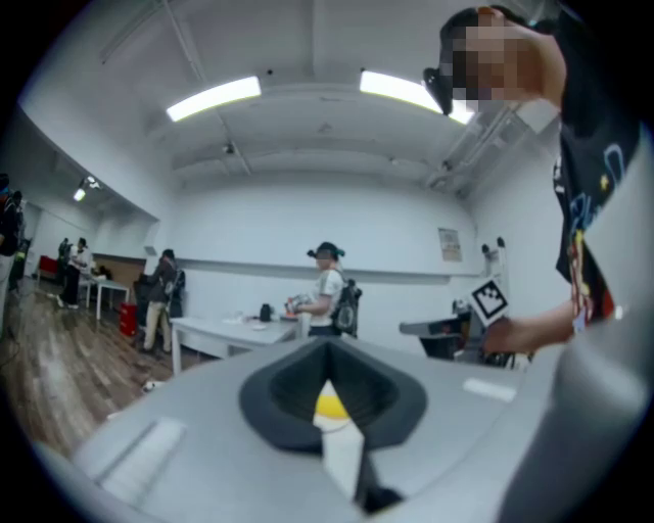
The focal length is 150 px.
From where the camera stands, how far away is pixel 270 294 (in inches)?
78.18

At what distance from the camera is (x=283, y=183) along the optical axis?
90.16 inches

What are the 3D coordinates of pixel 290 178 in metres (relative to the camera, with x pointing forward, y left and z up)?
(2.318, 0.616, 1.359)

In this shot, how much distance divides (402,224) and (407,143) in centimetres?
125.4

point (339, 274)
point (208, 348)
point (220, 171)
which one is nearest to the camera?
point (339, 274)

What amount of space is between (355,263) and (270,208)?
4.862 feet

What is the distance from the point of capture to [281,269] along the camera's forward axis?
2.07 meters

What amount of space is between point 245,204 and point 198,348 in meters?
2.36

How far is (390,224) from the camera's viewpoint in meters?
2.18

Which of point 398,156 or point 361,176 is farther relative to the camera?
point 361,176

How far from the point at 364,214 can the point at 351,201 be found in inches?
11.07

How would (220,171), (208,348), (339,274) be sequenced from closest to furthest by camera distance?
(339,274)
(208,348)
(220,171)

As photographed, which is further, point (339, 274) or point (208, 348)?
point (208, 348)

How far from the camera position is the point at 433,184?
2294 mm

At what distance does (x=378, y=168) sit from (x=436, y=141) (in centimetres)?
100.4

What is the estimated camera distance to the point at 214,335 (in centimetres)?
93.5

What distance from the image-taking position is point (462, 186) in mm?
2222

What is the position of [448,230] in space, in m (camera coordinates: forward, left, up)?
(2.212, -2.036, 0.519)

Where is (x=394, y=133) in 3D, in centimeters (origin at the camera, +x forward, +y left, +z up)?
(171.2, -94.3, 180.9)

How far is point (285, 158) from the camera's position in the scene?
213.0 centimetres

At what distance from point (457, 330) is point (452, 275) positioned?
8.328 ft

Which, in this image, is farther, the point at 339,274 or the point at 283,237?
the point at 283,237

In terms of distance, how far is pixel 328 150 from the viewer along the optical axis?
1.91m
